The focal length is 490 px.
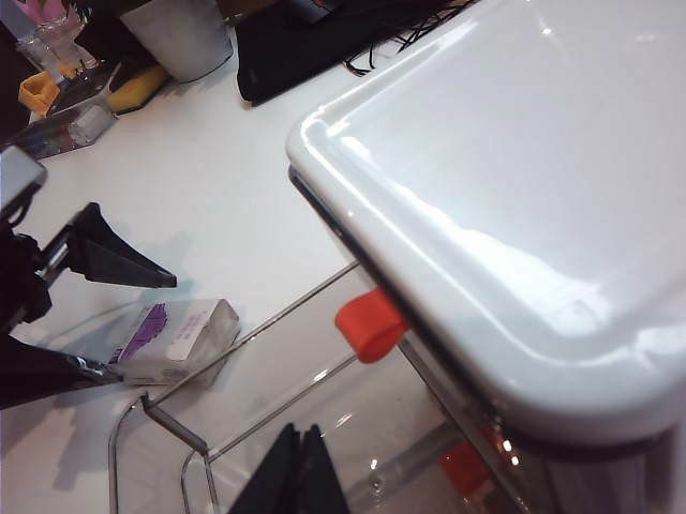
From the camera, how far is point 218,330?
12.55 inches

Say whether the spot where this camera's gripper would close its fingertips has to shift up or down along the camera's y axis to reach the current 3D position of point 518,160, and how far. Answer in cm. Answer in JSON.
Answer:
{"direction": "up", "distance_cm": 5.8}

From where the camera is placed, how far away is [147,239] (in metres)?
0.493

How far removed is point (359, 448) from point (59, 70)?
1122 mm

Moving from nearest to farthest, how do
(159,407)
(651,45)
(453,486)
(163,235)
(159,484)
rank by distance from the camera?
(651,45) < (453,486) < (159,484) < (159,407) < (163,235)

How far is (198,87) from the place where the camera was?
2.591ft

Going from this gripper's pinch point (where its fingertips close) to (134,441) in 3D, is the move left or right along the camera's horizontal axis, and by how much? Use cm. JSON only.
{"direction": "left", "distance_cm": 12.6}

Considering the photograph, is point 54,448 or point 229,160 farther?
point 229,160

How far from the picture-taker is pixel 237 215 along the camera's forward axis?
1.495 feet

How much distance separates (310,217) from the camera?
40.6 cm

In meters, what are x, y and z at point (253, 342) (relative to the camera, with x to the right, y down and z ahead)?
(-0.065, 0.059, 0.330)

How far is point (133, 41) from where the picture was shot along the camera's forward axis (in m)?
0.880

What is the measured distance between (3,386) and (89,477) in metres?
0.076

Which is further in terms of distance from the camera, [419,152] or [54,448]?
[54,448]

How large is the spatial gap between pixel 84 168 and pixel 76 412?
0.499 m

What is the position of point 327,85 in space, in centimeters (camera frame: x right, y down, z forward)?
(-2.6, -20.4, 58.3)

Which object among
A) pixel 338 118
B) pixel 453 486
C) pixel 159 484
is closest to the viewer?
pixel 338 118

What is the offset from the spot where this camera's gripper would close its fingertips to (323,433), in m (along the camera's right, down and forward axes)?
(-0.005, 0.058, 0.165)

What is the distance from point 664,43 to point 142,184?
586mm

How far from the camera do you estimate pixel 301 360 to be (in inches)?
11.86

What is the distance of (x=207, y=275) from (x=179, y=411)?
0.126 metres

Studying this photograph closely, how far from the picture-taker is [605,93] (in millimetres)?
112

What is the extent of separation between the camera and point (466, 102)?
131 mm

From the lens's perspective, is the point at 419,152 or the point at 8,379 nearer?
the point at 419,152

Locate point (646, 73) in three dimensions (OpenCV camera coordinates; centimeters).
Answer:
(6.8, -4.2, 11.1)

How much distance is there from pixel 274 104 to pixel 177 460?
445 millimetres

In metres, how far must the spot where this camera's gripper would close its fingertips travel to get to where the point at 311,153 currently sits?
0.082
